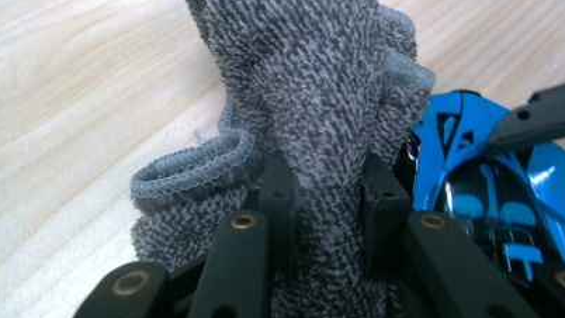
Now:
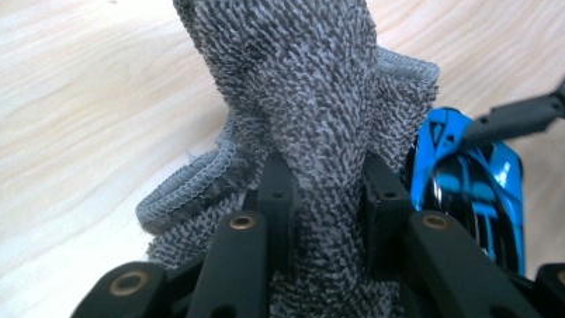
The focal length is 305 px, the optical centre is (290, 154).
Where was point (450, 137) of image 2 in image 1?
[467, 134]
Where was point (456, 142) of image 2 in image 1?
[476, 144]
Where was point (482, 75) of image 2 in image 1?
[510, 38]
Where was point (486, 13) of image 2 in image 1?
out of view
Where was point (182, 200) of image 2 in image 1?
moved
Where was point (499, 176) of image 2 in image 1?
[542, 189]
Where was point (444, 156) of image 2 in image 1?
[459, 164]
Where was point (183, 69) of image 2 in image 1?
[91, 62]
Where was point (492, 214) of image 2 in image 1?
[534, 250]
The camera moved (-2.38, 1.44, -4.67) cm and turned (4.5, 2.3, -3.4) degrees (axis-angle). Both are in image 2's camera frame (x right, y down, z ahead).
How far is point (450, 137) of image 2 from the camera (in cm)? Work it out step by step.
Match in image 1: (467, 134)
Lens distortion: small
Corrected for the turn = (467, 134) rotated by (-4.5, -2.3, 3.4) degrees = (451, 168)
Disparity in y = 168 - 137 = 31 px
Pixels from centre = 168 - 154 = 14 px
Depth = (focal length * move down - pixels from centre * move ahead) / disparity = (305 * 1.44 - 14 * (-4.67)) / 31 = (439.2 - (-65.38)) / 31 = 504.58 / 31 = 16.3 cm
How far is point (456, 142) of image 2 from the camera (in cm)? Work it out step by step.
Match in image 1: (476, 144)
Lens distortion: small
Corrected for the turn = (476, 144) rotated by (-4.5, -2.3, 3.4) degrees = (459, 178)
Disparity in y = 178 - 142 = 36 px
Pixels from centre = 178 - 154 = 24 px
Depth = (focal length * move down - pixels from centre * move ahead) / disparity = (305 * 1.44 - 24 * (-4.67)) / 36 = (439.2 - (-112.08)) / 36 = 551.28 / 36 = 15.3 cm
